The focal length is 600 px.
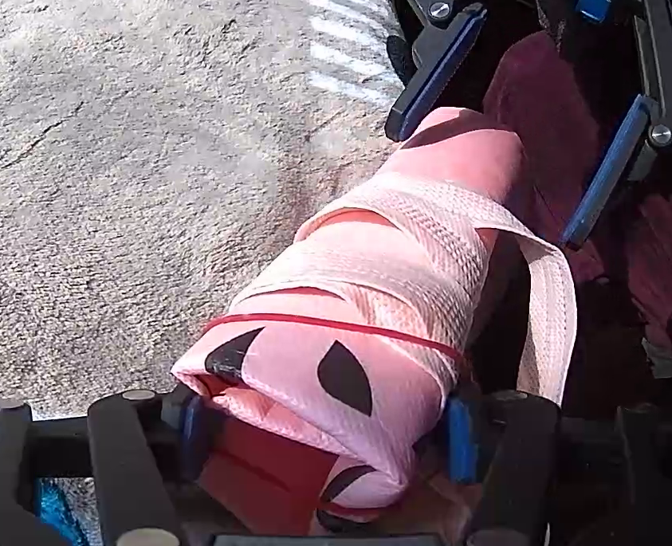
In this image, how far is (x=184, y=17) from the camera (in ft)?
0.81

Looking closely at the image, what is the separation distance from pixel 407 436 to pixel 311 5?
0.25 meters

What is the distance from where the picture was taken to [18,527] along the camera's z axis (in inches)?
2.28

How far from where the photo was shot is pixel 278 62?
253 mm

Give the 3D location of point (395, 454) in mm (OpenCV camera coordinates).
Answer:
(12, 36, 113)

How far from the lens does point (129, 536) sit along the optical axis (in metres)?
0.06

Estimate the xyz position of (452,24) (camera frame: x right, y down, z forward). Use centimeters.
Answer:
(4.3, -9.0, 20.2)

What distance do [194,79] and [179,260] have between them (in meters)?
0.09

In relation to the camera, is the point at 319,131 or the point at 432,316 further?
the point at 319,131

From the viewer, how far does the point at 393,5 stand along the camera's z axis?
358 mm

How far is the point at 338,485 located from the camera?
0.12 metres

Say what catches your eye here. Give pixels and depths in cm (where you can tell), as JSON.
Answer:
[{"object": "pink shopping bag", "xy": [367, 284], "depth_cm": 13.0}, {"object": "thin red elastic cord", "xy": [329, 324]}, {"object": "plush cartoon-print blanket", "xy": [9, 108], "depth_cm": 18.2}]

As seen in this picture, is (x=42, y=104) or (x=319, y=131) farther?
(x=319, y=131)

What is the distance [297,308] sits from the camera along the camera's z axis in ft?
0.41

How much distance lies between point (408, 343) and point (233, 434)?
0.133ft

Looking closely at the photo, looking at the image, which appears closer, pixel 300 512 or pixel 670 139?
pixel 300 512

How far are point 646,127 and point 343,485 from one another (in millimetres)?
153

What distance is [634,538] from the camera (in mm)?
57
